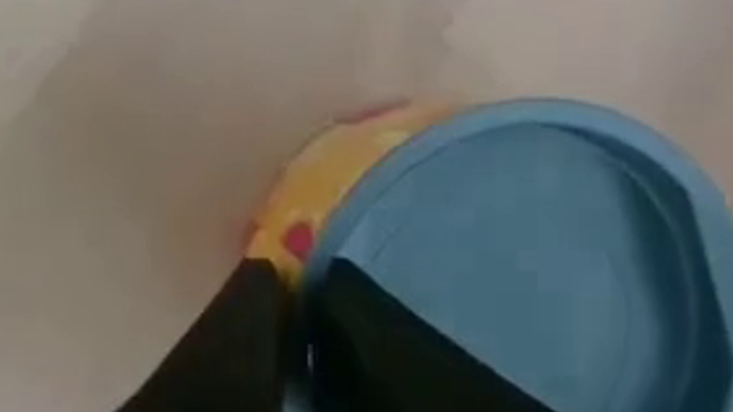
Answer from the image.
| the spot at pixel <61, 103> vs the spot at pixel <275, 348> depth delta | 3 cm. |
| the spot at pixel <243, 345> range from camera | 8 cm. |
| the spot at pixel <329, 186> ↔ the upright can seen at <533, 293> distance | 3 cm. |
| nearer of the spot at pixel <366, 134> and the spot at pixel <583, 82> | The spot at pixel <366, 134>. |
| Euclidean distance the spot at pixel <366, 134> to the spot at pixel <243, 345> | 5 cm. |
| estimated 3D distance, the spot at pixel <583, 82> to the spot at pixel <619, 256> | 3 cm. |
